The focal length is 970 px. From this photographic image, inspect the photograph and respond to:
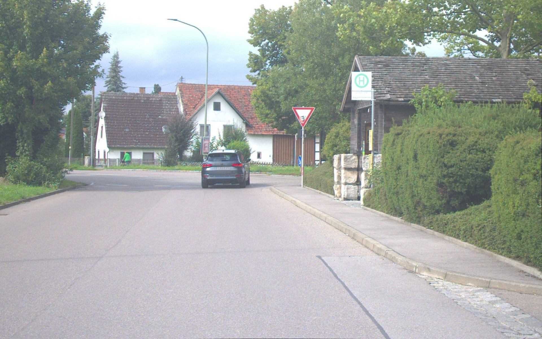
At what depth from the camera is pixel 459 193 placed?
50.7 feet

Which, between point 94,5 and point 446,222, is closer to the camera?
point 446,222

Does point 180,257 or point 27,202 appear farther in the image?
point 27,202

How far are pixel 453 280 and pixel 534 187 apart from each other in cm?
144

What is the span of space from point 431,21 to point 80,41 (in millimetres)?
14574

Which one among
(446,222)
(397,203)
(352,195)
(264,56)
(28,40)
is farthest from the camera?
(264,56)

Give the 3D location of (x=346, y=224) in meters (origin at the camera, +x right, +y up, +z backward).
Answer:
(1.50, -1.13, -18.75)

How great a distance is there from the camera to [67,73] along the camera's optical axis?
1463 inches

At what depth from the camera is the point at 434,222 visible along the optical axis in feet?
54.2

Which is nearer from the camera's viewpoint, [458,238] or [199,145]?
[458,238]

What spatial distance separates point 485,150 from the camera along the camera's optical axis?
14968mm

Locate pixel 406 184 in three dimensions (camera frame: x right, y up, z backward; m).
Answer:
(2.62, -0.35, -18.50)

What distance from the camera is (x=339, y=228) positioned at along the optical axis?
19.3m

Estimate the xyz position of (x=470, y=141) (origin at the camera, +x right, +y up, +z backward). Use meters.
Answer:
(3.15, 0.39, -15.16)

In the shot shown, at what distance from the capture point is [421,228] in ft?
57.0

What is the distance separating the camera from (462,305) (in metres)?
9.72

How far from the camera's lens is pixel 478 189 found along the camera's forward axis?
15.2m

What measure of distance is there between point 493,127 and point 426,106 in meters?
7.48

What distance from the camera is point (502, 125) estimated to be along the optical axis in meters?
15.4

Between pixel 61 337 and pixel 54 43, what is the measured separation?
102ft

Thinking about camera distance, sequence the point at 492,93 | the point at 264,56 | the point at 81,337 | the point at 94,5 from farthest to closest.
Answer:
the point at 264,56, the point at 94,5, the point at 492,93, the point at 81,337

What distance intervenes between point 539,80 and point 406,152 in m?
7.82

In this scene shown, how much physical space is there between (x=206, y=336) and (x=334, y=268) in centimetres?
473
